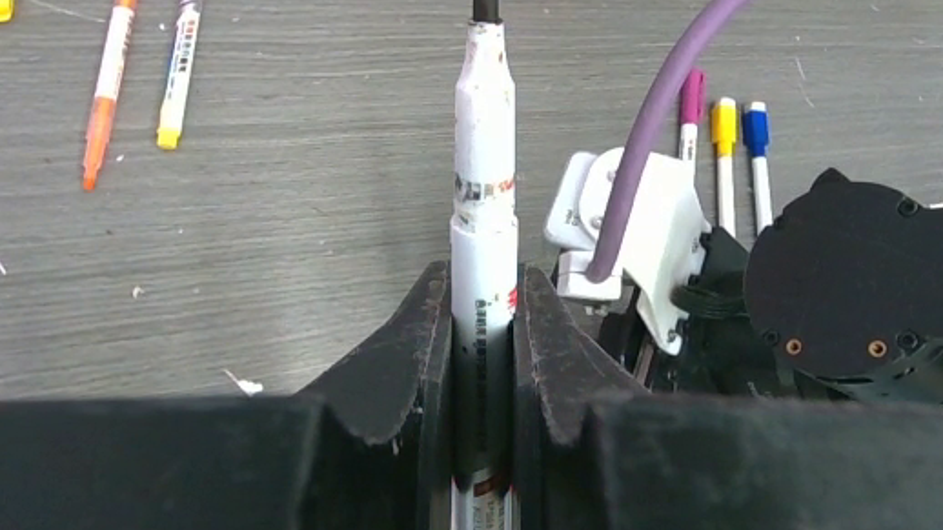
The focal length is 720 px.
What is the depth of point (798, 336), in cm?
19.5
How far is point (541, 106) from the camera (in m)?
0.433
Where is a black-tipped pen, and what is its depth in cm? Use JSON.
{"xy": [485, 0], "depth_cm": 9.5}
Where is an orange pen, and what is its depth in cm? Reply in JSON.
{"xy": [110, 79], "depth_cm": 34.1}
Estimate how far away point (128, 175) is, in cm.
34.0
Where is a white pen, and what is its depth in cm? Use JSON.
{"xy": [485, 91], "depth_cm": 9.5}
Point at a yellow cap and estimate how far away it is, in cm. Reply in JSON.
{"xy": [725, 115], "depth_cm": 46.9}
